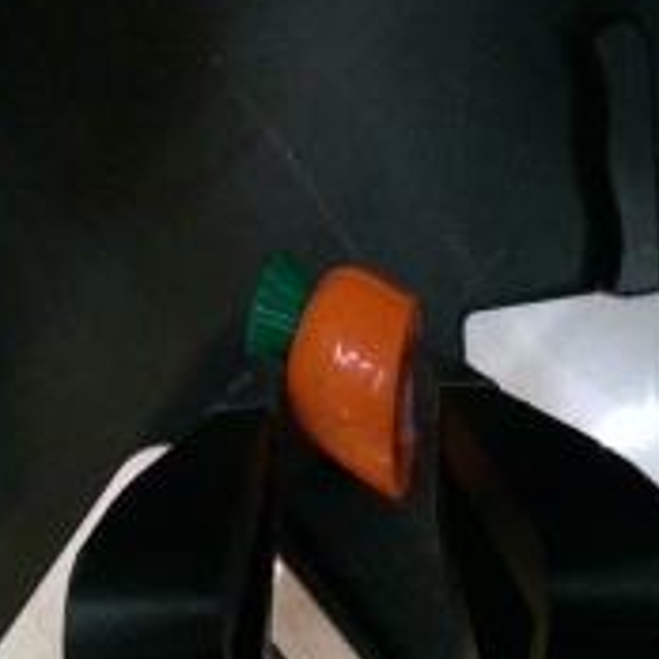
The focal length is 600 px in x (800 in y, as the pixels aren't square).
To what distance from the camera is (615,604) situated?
63 mm

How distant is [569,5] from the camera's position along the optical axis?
148mm

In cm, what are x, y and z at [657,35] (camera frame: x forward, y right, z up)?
(14.6, 8.1, 5.5)

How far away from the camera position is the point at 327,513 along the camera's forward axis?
6.35 inches

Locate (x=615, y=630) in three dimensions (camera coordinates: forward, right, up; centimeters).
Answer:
(6.3, 3.0, -2.4)

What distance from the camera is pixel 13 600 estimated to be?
173 mm

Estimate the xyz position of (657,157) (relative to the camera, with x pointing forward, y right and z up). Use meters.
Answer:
(0.148, 0.082, 0.032)

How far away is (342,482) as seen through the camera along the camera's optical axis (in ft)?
0.526

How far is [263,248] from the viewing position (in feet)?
0.523

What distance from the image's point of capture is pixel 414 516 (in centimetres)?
15.9

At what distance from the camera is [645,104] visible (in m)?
0.147

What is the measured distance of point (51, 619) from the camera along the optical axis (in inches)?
5.85
